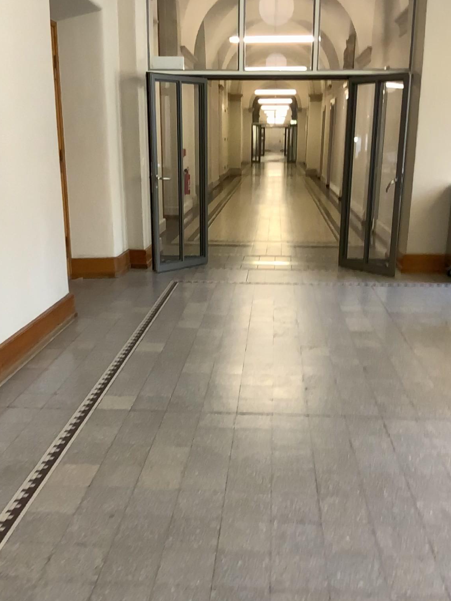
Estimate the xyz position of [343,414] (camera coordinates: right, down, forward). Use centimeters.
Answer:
(65, 63, 346)

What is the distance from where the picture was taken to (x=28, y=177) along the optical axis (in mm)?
4388

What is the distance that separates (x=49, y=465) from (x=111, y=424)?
492 mm

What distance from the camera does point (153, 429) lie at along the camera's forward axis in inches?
130

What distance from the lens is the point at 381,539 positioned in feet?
7.87

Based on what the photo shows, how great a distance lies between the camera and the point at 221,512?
2.58 metres

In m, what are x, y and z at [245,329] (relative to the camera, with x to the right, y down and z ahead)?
(0.16, 0.22, 4.96)

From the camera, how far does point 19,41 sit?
422 centimetres

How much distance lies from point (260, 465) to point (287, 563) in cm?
70

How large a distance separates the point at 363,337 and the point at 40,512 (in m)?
2.87

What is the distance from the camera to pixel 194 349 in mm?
4521

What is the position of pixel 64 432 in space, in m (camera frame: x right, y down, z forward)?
(-0.83, 0.68, 3.26)

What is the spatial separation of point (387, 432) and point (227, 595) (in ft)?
4.74

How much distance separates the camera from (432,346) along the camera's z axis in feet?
14.9

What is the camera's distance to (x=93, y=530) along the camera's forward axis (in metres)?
2.47

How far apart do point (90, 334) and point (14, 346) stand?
76 centimetres

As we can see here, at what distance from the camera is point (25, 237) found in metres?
4.35
